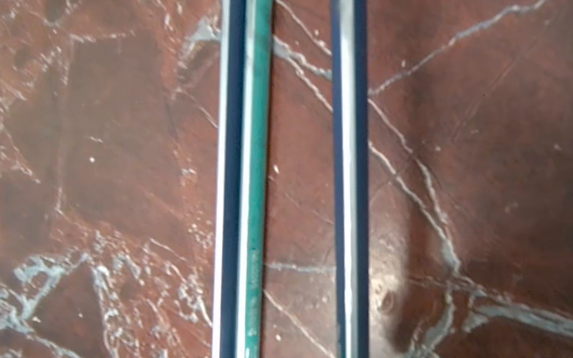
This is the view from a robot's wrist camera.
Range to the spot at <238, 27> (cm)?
12.3
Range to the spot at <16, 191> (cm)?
19.1
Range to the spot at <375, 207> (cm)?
11.3
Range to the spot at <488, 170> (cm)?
9.7
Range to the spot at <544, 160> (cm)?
9.0
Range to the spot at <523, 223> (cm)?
9.4
